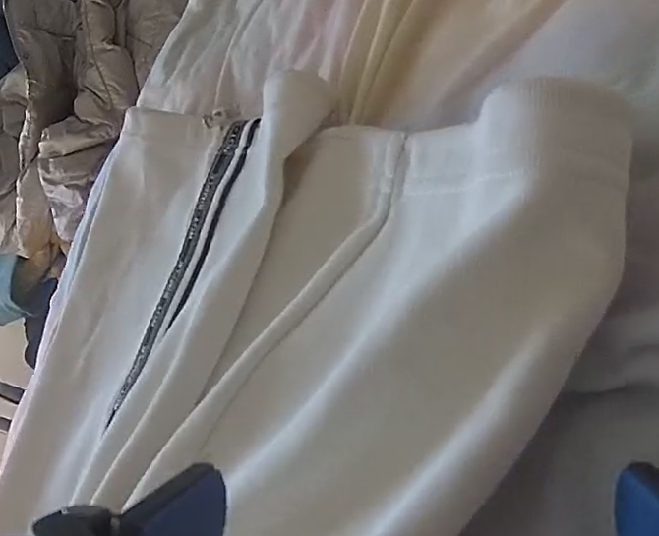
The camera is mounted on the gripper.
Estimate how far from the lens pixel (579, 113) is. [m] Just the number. 0.160
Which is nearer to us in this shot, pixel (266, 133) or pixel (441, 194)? pixel (441, 194)
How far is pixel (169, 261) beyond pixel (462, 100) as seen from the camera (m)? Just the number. 0.161
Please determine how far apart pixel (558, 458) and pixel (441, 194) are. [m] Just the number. 0.094
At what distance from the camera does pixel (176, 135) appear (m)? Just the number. 0.455
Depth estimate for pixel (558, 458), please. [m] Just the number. 0.176
